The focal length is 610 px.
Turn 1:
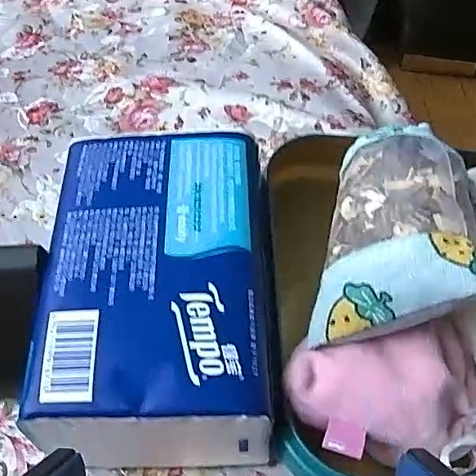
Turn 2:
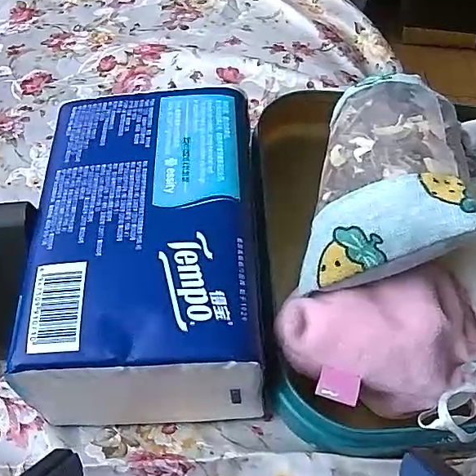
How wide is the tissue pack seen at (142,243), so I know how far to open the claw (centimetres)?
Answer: 9.2 cm.
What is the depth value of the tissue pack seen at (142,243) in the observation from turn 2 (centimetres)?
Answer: 23.5 cm.
